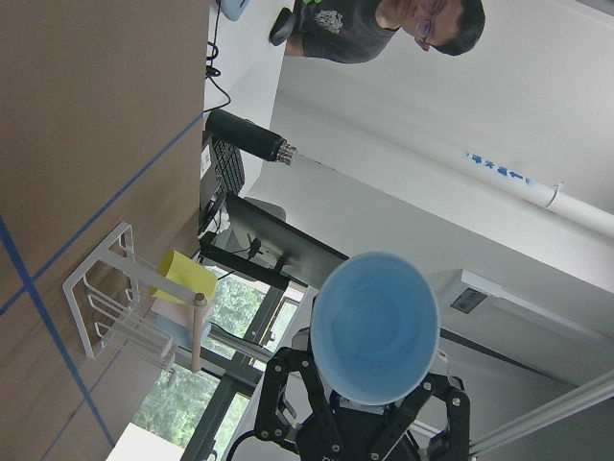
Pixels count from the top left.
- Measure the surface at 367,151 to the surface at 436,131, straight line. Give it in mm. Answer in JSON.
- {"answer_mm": 551}
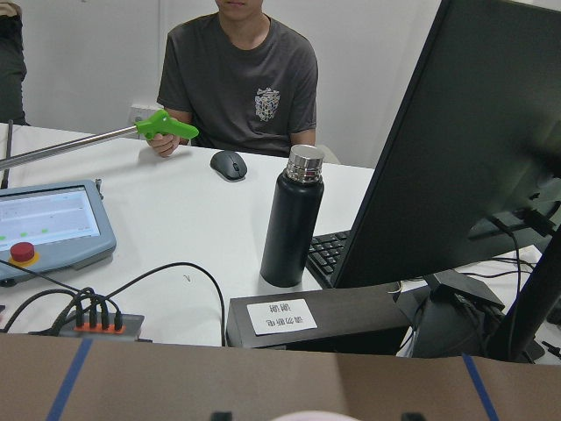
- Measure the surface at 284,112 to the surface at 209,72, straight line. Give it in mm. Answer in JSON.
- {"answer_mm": 248}
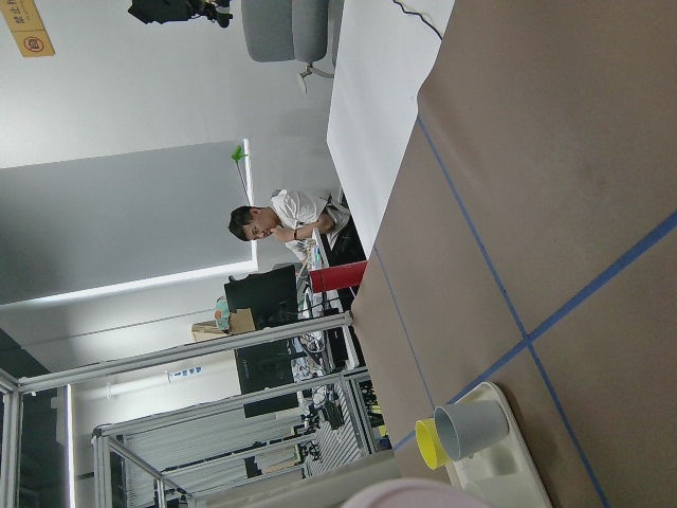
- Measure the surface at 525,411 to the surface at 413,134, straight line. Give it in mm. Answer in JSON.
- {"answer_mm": 464}
